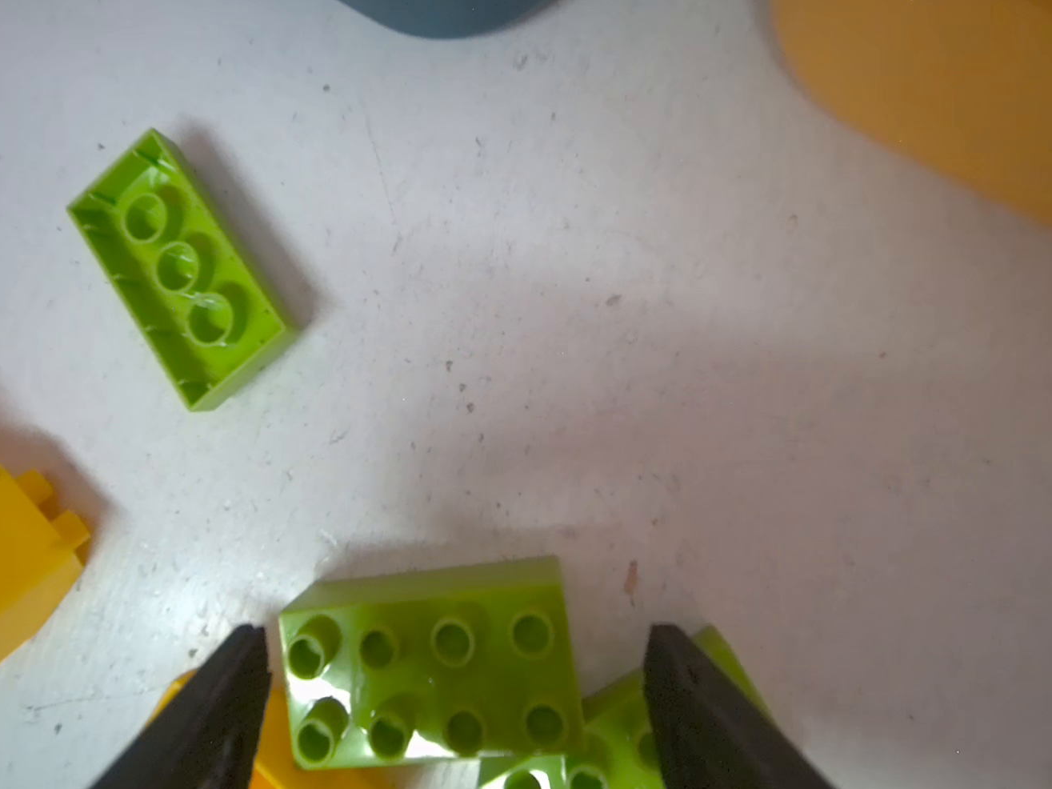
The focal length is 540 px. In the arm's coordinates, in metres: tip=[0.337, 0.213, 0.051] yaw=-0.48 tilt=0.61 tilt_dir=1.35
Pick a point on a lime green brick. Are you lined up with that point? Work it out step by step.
Lime green brick: pixel (423, 669)
Where the gripper would land if lowered vertically: (456, 617)
Offset right in the picture ≈ -0.007 m
Offset up in the picture ≈ -0.010 m
Picture right, in the arm's axes = (cos(yaw), sin(yaw)) = (cos(-0.48), sin(-0.48)) = (0.887, -0.462)
Picture up, in the arm's axes = (-sin(yaw), cos(yaw)) = (0.462, 0.887)
Move = offset right · picture right + offset up · picture up = -0.007 · (0.887, -0.462) + (-0.010) · (0.462, 0.887) = (-0.011, -0.006) m
Target = tip + move = (0.337, 0.213) + (-0.011, -0.006) = (0.326, 0.207) m
Distance to move = √((-0.011)² + (-0.006)²) = 0.013 m
Lined up (within 0.02 m)? 0.013 < 0.02, so yes
